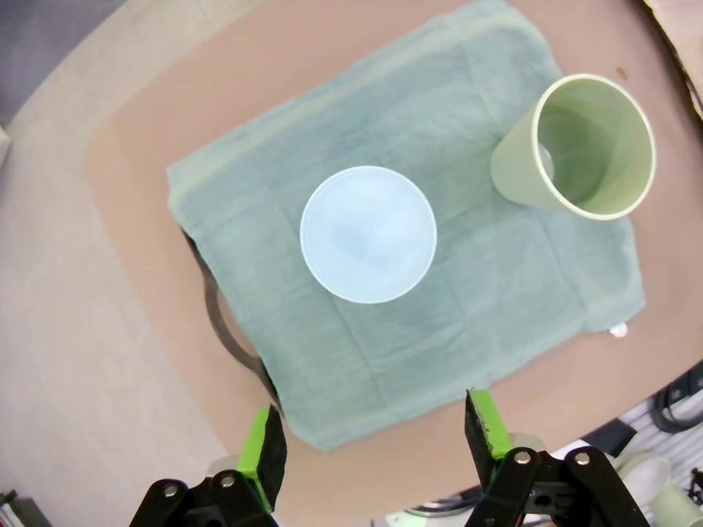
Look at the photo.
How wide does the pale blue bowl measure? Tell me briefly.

Around 0.120 meters across.

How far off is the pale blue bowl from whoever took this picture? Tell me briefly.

Looks like 0.354 meters.

